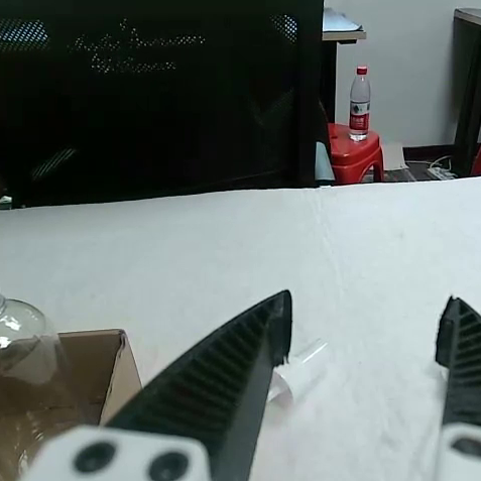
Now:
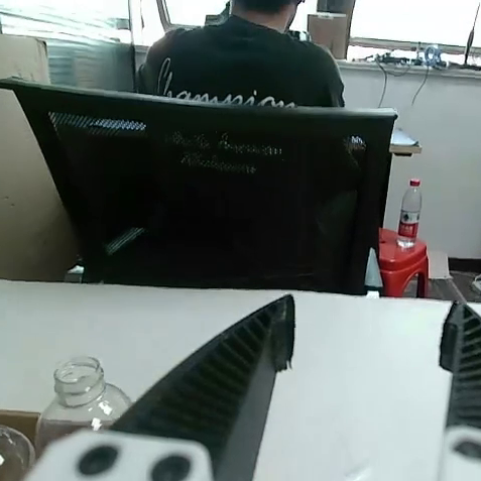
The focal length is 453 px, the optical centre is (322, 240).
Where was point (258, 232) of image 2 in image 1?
[193, 136]
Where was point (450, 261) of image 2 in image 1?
[405, 151]
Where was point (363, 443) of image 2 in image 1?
[316, 327]
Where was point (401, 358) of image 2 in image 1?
[351, 244]
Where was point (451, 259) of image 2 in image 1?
[406, 149]
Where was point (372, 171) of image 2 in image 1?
[307, 54]
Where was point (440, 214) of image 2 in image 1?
[391, 104]
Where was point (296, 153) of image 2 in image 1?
[220, 39]
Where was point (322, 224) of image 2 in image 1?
[261, 120]
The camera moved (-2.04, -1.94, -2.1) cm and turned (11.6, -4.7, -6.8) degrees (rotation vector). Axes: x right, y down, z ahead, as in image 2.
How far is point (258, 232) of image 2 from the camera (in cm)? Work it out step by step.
Match in image 1: (193, 136)
Lens distortion: small
Without the rotation = (193, 136) rotated by (-11.6, 4.7, 6.8) degrees = (243, 219)
Shift in x = 243 - 258 = -15 px
Pixels from centre = 243 - 322 = -79 px
Depth = (focal length × move right - pixels from centre × move ahead) / shift = (453 × (-2.04) - (-79) × (-2.1)) / (-15) = (-924.12 - 165.9) / (-15) = -1090.02 / (-15) = 72.7 cm
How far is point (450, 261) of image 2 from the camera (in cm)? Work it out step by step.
Match in image 1: (405, 151)
Lens distortion: small
Without the rotation = (405, 151) rotated by (-11.6, 4.7, 6.8) degrees = (447, 256)
Shift in y = 256 - 261 = -5 px, too small to triangulate
Estimated depth ≈ 225.2 cm
